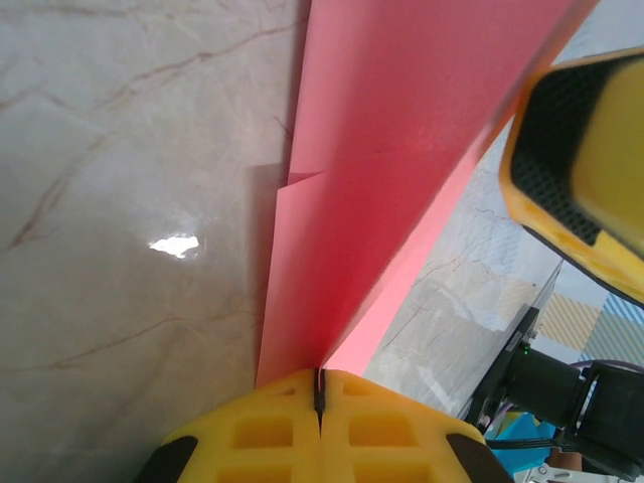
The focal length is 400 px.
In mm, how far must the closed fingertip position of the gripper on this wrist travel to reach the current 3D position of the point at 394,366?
60

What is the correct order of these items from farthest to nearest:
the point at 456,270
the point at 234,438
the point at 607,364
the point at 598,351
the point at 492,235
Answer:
the point at 598,351, the point at 607,364, the point at 492,235, the point at 456,270, the point at 234,438

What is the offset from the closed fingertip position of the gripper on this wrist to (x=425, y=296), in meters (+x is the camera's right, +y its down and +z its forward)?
(0.039, -0.016, 0.052)

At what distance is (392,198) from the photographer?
6.6 cm

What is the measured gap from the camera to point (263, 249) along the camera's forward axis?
0.067 metres

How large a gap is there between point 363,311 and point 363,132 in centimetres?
3.7

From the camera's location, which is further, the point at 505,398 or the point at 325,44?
the point at 505,398

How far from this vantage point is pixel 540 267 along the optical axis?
1.359 ft

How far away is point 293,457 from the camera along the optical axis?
5.8 cm

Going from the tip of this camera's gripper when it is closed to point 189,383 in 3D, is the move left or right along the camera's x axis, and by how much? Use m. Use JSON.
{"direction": "left", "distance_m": 0.021}

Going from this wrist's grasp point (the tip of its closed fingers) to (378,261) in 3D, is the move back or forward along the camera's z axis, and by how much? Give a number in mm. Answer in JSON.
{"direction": "back", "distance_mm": 22}

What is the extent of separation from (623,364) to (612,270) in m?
0.425

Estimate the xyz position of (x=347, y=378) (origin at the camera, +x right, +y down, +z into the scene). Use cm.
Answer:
(0.7, 2.9, 8.3)

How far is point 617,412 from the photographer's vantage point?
0.342 meters

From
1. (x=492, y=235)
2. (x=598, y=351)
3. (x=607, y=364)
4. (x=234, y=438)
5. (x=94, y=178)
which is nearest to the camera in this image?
(x=94, y=178)

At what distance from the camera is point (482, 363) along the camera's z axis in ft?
1.051

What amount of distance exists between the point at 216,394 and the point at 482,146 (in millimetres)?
62

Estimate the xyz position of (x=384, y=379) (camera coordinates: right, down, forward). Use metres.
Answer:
(0.025, 0.049, 0.141)

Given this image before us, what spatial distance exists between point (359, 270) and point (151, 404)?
0.041m

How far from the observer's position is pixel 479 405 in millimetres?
351

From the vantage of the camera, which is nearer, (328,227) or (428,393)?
(328,227)

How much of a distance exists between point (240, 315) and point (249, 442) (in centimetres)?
2.3

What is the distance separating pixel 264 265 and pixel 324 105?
2.8 centimetres

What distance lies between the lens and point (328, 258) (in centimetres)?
7.3

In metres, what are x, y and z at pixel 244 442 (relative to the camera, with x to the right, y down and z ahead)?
(-0.013, 0.035, 0.070)

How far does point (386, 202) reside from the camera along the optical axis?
67mm

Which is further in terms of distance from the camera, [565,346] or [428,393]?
[565,346]
